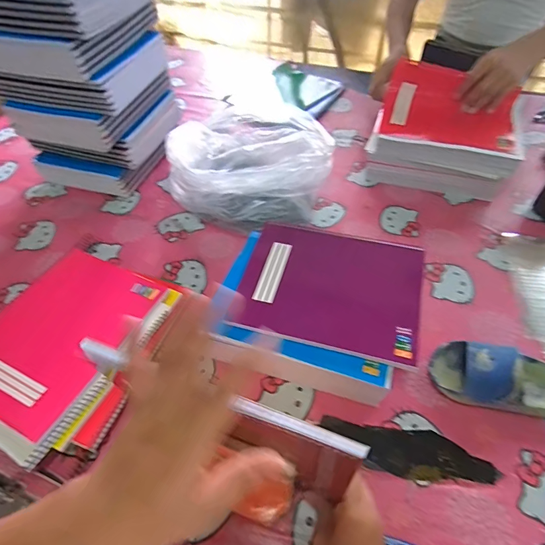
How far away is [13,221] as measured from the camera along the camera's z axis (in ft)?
2.503

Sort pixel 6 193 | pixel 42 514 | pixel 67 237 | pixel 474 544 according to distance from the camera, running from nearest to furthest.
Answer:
pixel 42 514
pixel 474 544
pixel 67 237
pixel 6 193

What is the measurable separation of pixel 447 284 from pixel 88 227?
65.6 centimetres

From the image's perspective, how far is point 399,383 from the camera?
0.516m

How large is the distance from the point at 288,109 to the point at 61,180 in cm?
92.0

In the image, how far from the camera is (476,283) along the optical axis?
0.627 meters

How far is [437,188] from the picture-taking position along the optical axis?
76.8cm

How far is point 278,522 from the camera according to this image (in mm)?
418

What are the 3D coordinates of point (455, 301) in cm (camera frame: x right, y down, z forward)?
(29.0, 4.7, 60.4)

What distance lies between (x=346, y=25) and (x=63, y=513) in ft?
6.175

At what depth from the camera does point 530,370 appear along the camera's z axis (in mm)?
510

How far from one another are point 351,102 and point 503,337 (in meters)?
0.726

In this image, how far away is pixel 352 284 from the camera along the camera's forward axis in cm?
54.4

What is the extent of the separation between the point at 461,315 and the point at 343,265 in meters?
0.204

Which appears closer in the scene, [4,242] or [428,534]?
[428,534]

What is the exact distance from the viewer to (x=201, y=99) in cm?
103.5

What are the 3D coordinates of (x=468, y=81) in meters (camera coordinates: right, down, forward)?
(0.385, -0.375, 0.749)

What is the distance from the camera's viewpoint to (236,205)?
27.16 inches

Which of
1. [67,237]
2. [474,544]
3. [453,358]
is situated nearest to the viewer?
[474,544]

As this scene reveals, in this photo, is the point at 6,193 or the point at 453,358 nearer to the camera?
the point at 453,358

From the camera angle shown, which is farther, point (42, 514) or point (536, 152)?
point (536, 152)

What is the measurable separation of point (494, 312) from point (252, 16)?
1.892 m

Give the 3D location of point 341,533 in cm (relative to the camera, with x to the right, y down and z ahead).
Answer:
(6.3, 23.6, 34.5)
